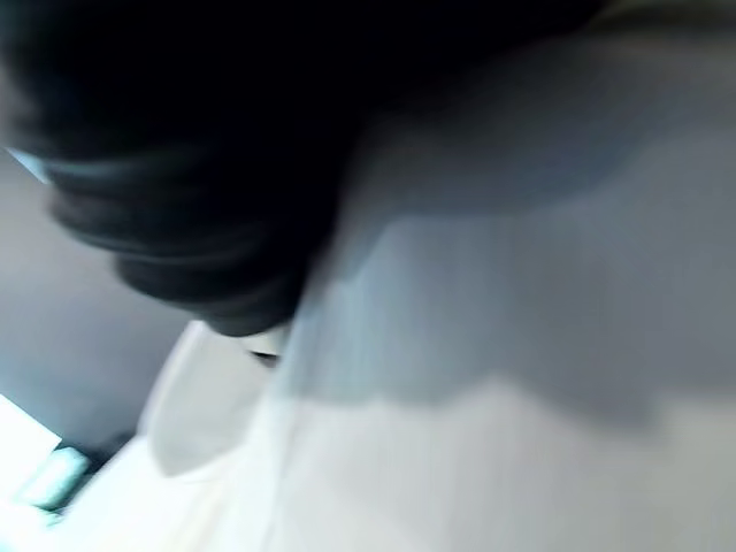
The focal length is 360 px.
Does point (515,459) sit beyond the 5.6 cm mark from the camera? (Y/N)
Y
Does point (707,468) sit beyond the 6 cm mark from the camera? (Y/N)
Y
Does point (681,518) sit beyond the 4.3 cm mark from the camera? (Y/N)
Y
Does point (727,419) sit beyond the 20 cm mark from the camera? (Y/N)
N
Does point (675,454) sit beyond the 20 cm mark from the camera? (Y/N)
N
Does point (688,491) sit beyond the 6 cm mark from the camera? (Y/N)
Y
